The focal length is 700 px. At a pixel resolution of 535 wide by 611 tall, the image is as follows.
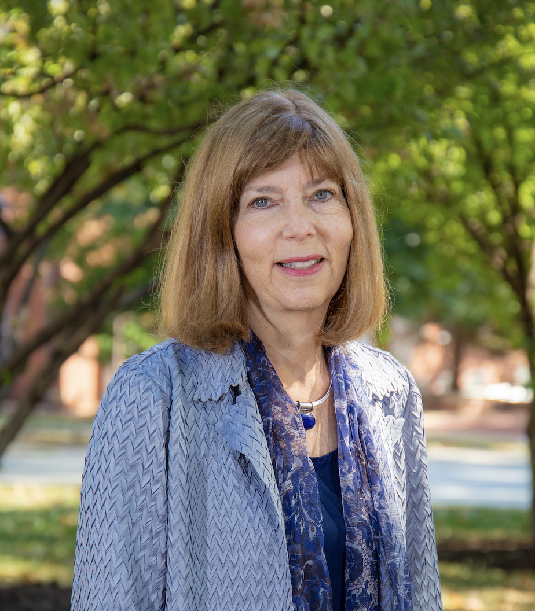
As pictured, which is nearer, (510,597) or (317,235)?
(317,235)

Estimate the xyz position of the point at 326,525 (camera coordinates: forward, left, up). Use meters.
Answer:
(1.80, -0.15, -0.56)

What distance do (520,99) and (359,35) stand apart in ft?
9.01

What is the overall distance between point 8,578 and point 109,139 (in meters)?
3.95

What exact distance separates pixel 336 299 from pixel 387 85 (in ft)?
6.49

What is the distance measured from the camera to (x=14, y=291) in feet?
69.9

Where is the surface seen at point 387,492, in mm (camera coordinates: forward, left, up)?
(1915, -327, -511)

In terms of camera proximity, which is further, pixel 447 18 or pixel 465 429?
pixel 465 429

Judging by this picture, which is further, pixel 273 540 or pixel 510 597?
pixel 510 597

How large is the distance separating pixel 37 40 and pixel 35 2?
31 centimetres

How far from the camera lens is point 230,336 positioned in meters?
1.90

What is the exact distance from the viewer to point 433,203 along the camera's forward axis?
7.00 m

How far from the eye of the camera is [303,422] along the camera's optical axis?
1.88 m

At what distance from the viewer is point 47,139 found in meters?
4.80

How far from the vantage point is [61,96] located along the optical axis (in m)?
4.54

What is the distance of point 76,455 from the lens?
14.6 meters

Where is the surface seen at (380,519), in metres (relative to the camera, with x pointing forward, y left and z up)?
(1.86, -0.30, -0.57)

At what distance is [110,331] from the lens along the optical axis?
18.8 meters

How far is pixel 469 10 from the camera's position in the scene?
4848mm

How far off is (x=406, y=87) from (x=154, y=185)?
2435mm

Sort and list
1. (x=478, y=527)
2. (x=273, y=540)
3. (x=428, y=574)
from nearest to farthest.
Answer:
(x=273, y=540)
(x=428, y=574)
(x=478, y=527)

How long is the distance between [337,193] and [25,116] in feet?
11.3

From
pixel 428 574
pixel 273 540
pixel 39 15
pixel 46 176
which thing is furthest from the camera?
pixel 46 176
